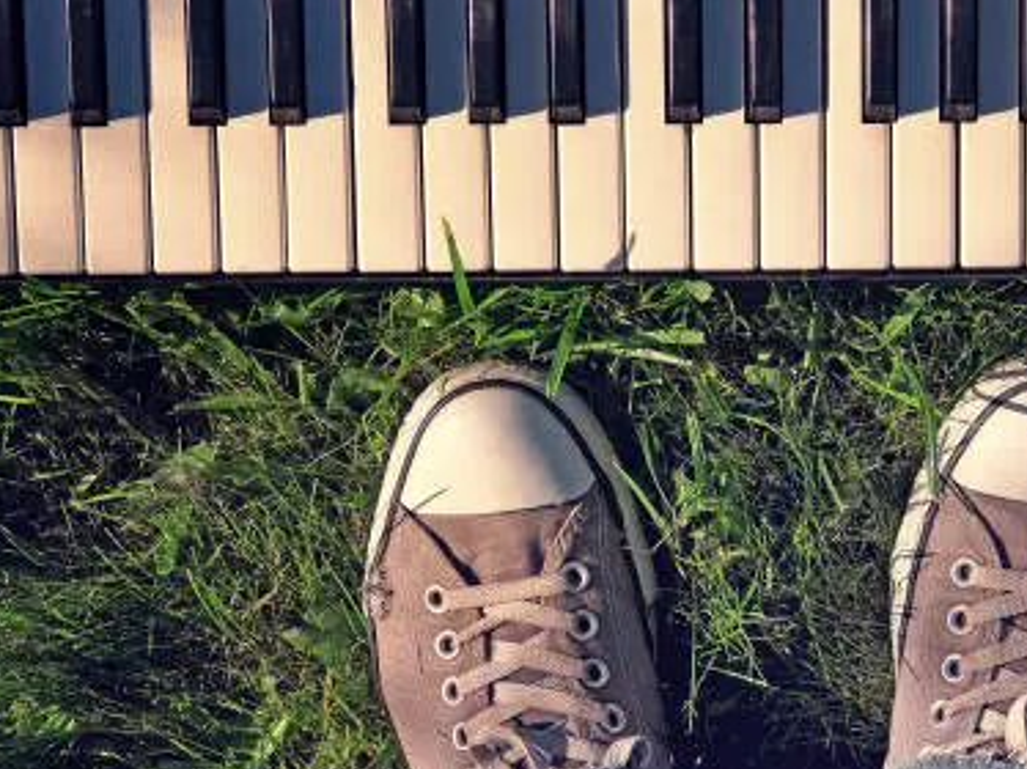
Operator: quick check: the spot at (767, 59) or the gray canvas sneaker at pixel (506, 597) closer to cam?
Robot: The spot at (767, 59).
Operator: Tell me the distance from the camera to the spot at (586, 223).
Robot: 832 mm.
Operator: How far off is the rubber toe cap at pixel (495, 457) from whoever took this picture?
Robot: 916 mm.
Operator: Give me the range from the camera to the spot at (613, 479).
Robot: 931 mm.
Operator: Estimate depth: the spot at (111, 605).
Robot: 928 mm.
Operator: Please give distance of the rubber toe cap at pixel (495, 457) from the gray canvas sneaker at pixel (506, 597).
Robot: 52 mm.
